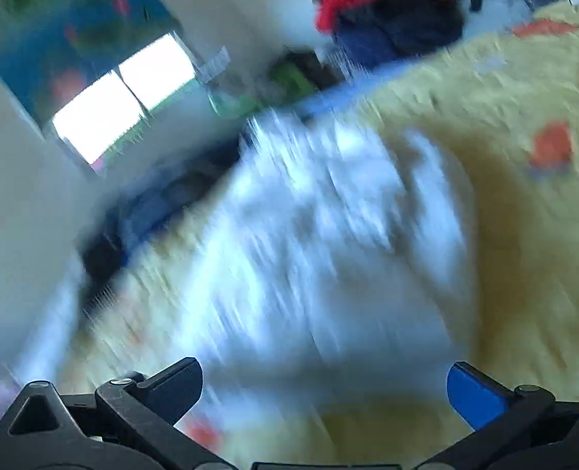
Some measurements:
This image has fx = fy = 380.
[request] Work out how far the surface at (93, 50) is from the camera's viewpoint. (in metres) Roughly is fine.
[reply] 1.98 metres
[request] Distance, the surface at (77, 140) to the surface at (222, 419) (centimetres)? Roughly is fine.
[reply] 222 centimetres
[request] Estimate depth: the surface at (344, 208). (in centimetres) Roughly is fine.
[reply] 26 centimetres
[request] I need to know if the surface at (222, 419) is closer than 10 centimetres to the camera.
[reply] No
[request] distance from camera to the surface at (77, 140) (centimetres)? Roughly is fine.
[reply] 198 centimetres
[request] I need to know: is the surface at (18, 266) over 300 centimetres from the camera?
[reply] No
